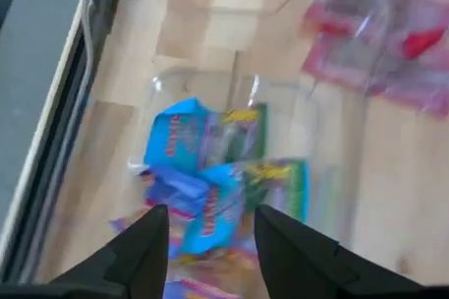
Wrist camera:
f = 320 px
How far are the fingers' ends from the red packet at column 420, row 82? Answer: approximately 23.0 cm
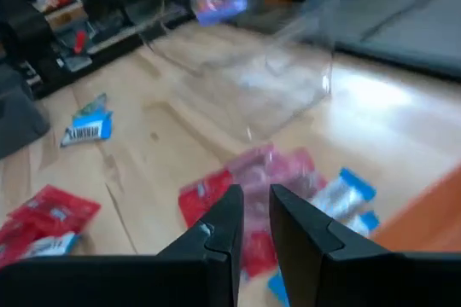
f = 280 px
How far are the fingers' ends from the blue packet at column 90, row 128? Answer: approximately 34.7 cm
